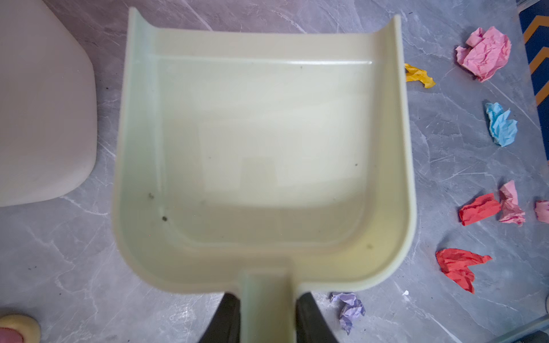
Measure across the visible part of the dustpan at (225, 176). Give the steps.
Physical size ~ 12.0 cm
Edges: (115, 173), (414, 182)
Size in the image = sqrt((414 - 115)**2 + (182 - 173)**2) = 299 px
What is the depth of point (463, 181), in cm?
38.4
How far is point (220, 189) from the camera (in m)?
0.103
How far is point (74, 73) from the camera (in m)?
0.196
